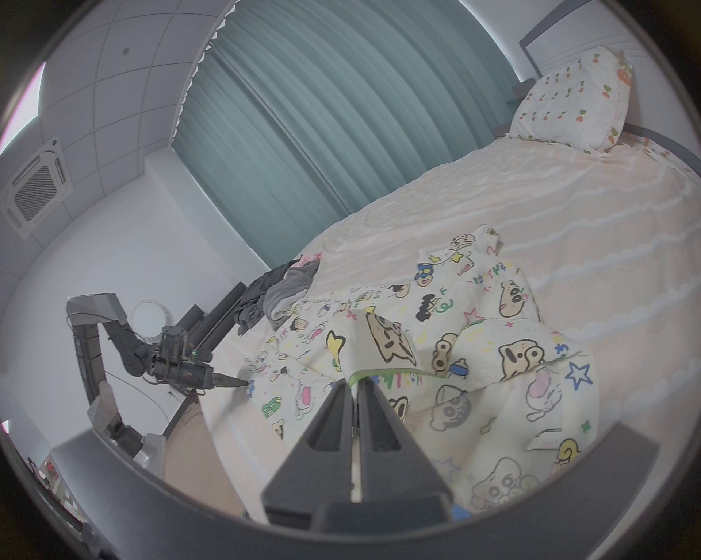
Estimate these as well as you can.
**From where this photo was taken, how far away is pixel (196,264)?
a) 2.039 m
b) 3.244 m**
a

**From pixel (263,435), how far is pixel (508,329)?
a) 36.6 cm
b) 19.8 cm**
a

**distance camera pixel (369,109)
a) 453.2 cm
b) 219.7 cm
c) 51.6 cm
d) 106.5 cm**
d

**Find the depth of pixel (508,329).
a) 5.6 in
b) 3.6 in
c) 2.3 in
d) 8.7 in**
a

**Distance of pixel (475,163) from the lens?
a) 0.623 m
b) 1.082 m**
a

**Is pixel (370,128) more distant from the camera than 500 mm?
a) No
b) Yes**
b

